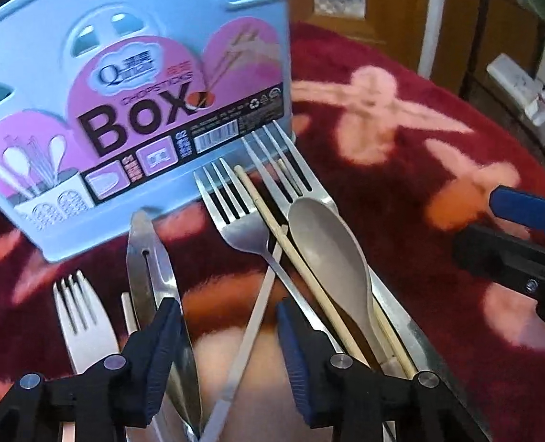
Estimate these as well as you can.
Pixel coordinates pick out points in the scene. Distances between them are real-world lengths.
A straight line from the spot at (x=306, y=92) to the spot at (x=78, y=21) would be 0.197 m long.
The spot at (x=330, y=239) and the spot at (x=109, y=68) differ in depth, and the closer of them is the spot at (x=109, y=68).
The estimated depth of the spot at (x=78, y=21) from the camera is 0.073 m.
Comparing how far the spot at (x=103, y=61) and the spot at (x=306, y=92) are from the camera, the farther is the spot at (x=306, y=92).
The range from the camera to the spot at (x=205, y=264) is 0.136 m.
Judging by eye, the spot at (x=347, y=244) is 0.120 m from the camera.
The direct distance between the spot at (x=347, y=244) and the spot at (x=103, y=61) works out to 0.124 m.
